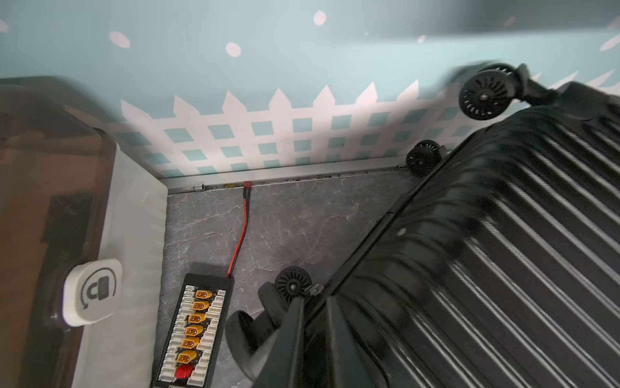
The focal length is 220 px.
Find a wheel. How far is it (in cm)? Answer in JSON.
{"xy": [423, 159], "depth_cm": 38.2}
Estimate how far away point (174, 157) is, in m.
0.343
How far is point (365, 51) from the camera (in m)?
0.241
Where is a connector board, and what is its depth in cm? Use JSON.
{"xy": [197, 328], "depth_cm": 28.7}
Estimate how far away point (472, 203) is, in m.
0.159
